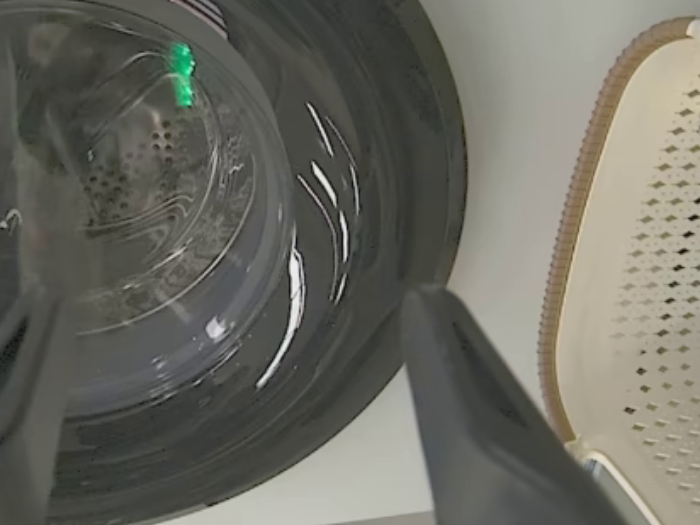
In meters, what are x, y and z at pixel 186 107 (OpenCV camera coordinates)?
(-0.095, -0.090, 0.477)

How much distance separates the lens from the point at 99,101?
1.508 feet

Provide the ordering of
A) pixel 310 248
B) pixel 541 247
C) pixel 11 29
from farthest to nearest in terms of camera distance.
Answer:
pixel 541 247 → pixel 310 248 → pixel 11 29

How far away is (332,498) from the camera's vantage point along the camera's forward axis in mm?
653

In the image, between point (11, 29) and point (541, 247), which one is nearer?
point (11, 29)

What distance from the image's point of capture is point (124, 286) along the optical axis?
21.11 inches

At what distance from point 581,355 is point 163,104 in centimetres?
30.9

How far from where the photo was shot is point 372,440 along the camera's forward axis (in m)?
0.627

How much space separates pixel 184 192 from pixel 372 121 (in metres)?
0.137

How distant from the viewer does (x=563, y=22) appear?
0.482m

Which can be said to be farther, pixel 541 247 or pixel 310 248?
pixel 541 247

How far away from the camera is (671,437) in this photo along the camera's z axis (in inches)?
21.82

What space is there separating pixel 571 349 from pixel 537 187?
0.109 metres

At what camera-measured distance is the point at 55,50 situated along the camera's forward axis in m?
0.431

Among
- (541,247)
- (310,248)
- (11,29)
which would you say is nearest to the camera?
(11,29)

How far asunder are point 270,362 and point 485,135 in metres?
0.190

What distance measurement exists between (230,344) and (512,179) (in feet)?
0.670

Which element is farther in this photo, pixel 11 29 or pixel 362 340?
pixel 362 340

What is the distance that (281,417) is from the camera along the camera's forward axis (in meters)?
0.554

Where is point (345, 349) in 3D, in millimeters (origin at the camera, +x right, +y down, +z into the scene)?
(-4, 52, 533)

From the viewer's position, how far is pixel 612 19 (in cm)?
49.0

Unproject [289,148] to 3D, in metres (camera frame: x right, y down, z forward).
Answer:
(-0.034, -0.063, 0.466)

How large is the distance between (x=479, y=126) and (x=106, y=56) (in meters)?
0.219
